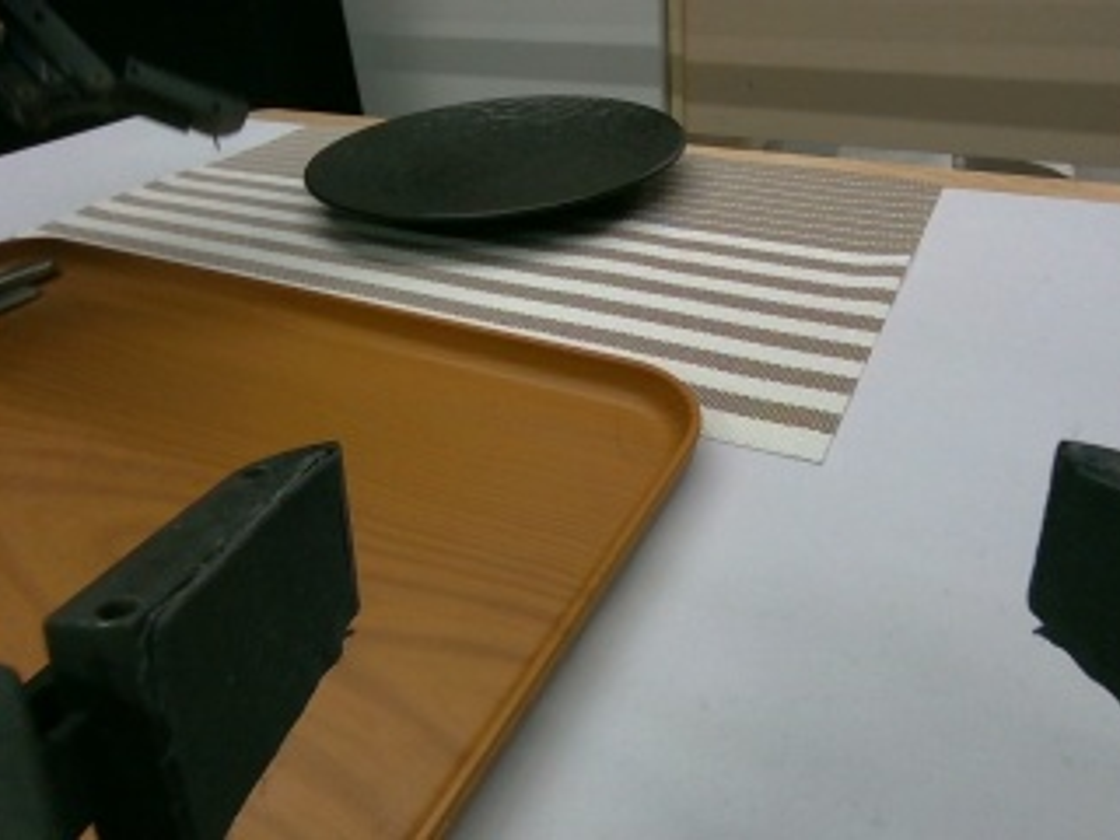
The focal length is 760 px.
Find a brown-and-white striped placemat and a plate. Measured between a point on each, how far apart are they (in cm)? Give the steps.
Brown-and-white striped placemat: at (726, 281), depth ≈ 32.3 cm
Plate: at (530, 155), depth ≈ 44.2 cm
Difference across the image ≈ 13.6 cm
Depth difference = 44.2 − 32.3 = 11.9 cm
Total distance = √(difference across the image² + depth difference²) = √(13.6² + 11.9²) = 18.1 cm
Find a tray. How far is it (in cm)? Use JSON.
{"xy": [82, 411], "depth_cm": 26.0}
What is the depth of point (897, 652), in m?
0.17
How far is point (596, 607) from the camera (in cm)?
18.5
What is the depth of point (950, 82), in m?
1.28
